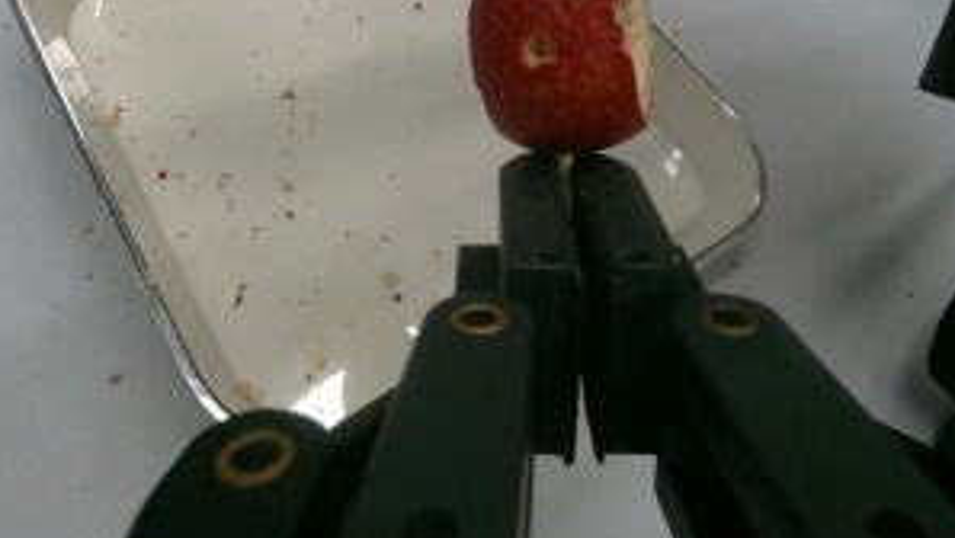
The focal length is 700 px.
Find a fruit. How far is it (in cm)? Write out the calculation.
Position in the image: (559, 17)
Edge pixels: (472, 40), (652, 40)
Apparent size = 652 - 472 = 180 px
Actual size ≈ 2.4 cm
Distance from the camera = focal length * actual size / apparent size = 700 * 2.4 / 180 = 9.3 cm
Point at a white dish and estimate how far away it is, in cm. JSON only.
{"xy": [241, 14], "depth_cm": 18.4}
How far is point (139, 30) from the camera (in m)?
0.172
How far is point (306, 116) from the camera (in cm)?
17.1
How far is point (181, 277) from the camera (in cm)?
13.9
